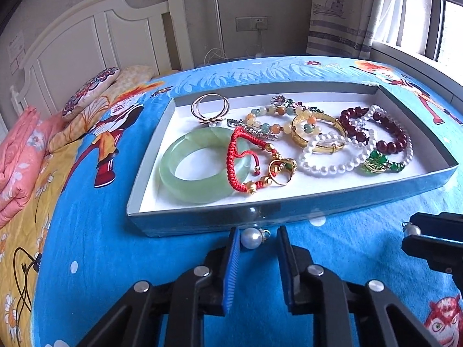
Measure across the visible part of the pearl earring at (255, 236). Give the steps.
Real size ≈ 1.3 cm
Opposite edges: (255, 227), (255, 248)
Apparent size = 248 − 227 = 21 px
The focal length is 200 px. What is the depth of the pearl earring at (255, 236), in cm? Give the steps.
Depth = focal length × real size ÷ apparent size = 200 × 1.3 ÷ 21 = 12.4 cm
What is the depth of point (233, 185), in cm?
13.8
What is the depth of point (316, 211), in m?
0.129
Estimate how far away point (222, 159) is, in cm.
17.8
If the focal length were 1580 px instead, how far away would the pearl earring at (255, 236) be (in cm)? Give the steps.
Depth = focal length × real size ÷ apparent size = 1580 × 1.3 ÷ 21 = 97.8 cm
